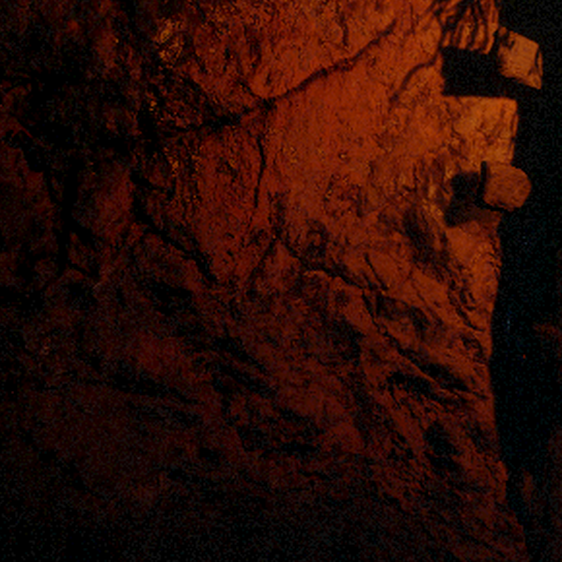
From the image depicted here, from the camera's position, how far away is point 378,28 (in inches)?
128

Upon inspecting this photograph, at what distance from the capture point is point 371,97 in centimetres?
323

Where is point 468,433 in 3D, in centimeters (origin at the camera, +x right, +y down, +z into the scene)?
(102, 82, 344)

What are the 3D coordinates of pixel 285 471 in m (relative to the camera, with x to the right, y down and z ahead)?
(0.02, 0.99, 3.31)

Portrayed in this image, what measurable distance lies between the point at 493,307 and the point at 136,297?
78.5 inches

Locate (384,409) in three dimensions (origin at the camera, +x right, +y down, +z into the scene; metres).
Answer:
(0.57, 0.70, 3.49)

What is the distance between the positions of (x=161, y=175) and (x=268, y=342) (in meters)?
1.05

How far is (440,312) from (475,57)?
147 cm

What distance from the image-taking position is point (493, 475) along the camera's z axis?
3400mm

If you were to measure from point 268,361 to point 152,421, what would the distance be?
2.12 feet

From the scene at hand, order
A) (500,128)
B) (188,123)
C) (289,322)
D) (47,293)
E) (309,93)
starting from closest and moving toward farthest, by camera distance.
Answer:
(47,293) < (188,123) < (309,93) < (289,322) < (500,128)

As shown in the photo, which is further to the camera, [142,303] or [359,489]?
[359,489]

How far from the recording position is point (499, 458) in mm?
3428

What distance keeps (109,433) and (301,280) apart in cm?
116

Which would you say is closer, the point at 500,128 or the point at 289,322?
the point at 289,322

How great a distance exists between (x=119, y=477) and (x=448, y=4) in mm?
2987

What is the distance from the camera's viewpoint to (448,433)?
3.45 metres

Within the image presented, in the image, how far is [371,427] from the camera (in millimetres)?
3481

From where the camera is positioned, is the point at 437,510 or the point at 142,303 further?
the point at 437,510

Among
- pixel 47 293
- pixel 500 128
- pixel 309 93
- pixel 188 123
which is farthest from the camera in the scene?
pixel 500 128

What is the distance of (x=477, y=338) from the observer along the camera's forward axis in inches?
137

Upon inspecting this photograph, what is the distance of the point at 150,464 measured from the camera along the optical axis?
2.88 m

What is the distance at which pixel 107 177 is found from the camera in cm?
249
